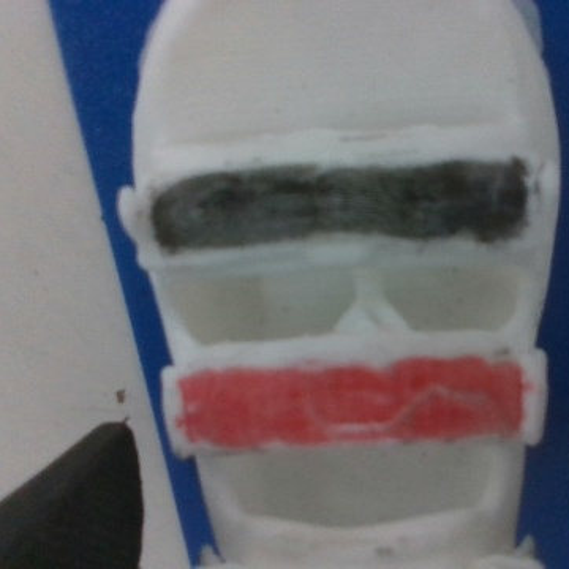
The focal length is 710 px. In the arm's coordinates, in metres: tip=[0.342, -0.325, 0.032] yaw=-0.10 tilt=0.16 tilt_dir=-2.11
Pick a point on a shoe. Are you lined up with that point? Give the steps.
Shoe: at (340, 206)
Spot straight below the gripper: (372, 383)
Gap right in the image ≈ -0.002 m
Gap up in the image ≈ 0.050 m
Image right, in the arm's axes = (cos(yaw), sin(yaw)) = (cos(-0.10), sin(-0.10)) = (0.995, -0.100)
Image up, in the arm's axes = (-sin(yaw), cos(yaw)) = (0.100, 0.995)
Move = gap right × image right + gap up × image up = -0.002 × (0.995, -0.100) + 0.050 × (0.100, 0.995) = (0.003, 0.050) m
Target = tip + move = (0.342, -0.325) + (0.003, 0.050) = (0.345, -0.275) m
Length of the move = √(0.003² + 0.050²) = 0.050 m
Lined up (within 0.02 m)? 0.050 ≥ 0.02, so no
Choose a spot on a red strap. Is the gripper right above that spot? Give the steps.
Red strap: at (356, 427)
Spot straight below the gripper: (372, 383)
Gap right in the image ≈ 0.000 m
Gap up in the image ≈ 0.023 m, ignoring height (the point only appears below the landing spot because of the viewpoint)
Image right, in the arm's axes = (cos(yaw), sin(yaw)) = (cos(-0.10), sin(-0.10)) = (0.995, -0.100)
Image up, in the arm's axes = (-sin(yaw), cos(yaw)) = (0.100, 0.995)
Move = gap right × image right + gap up × image up = 0.000 × (0.995, -0.100) + 0.023 × (0.100, 0.995) = (0.002, 0.023) m
Target = tip + move = (0.342, -0.325) + (0.002, 0.023) = (0.344, -0.302) m
Length of the move = √(0.002² + 0.023²) = 0.023 m
Lined up (within 0.02 m)? 0.023 ≥ 0.02, so no
